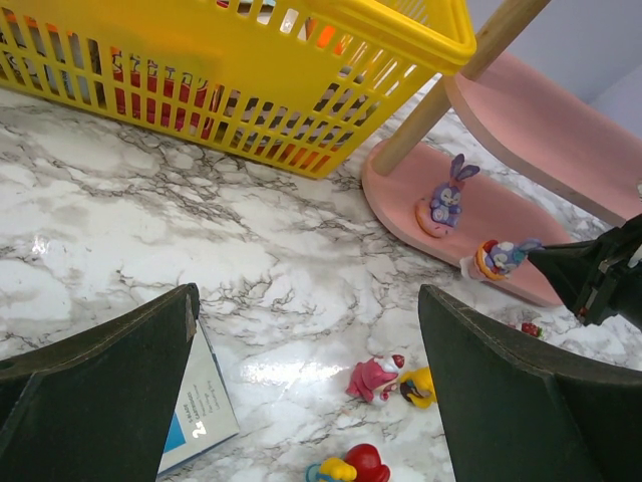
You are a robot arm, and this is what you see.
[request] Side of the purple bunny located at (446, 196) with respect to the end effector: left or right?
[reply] right
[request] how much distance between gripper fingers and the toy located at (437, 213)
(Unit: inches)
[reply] 15 inches
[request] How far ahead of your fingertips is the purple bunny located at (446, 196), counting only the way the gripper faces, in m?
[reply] 0.28 meters
